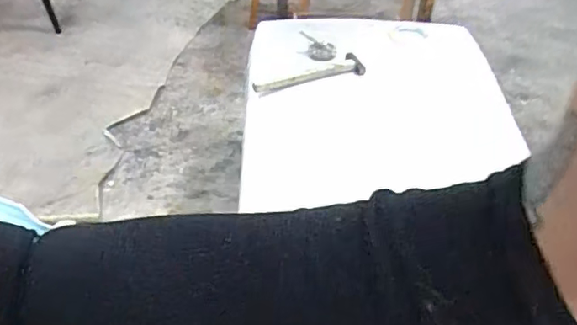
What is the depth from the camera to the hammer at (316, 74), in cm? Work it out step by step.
Edge pixels: (251, 86), (364, 65)
True size across the view ~ 23.1 cm
Size in the image = sqrt((364 - 251)**2 + (86 - 65)**2) = 115 px
Focal length ~ 580 px
Distance from the camera = focal length * true size / size in the image = 580 * 23.1 / 115 = 116.5 cm
